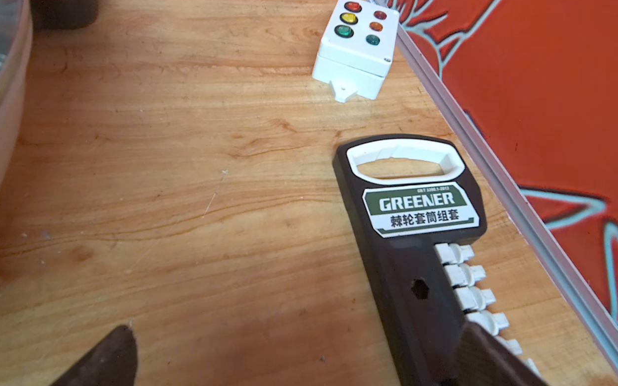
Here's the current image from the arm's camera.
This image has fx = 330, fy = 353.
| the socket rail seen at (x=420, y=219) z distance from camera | 0.204m |
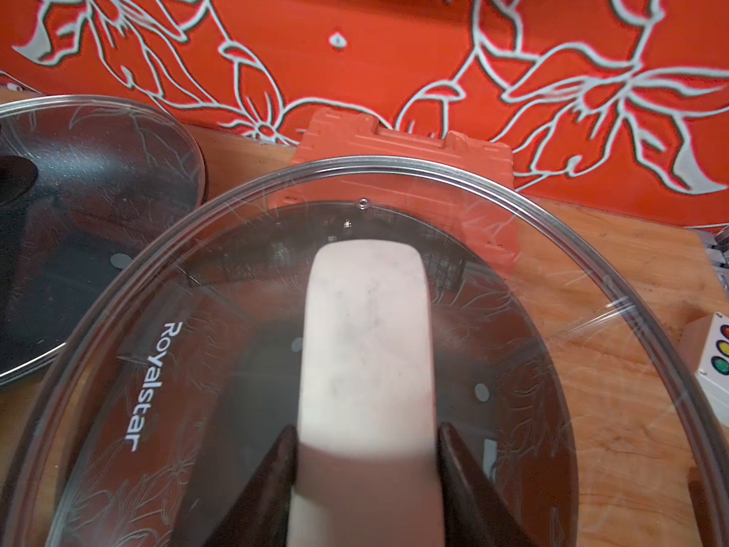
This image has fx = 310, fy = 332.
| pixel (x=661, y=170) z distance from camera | 0.381m |
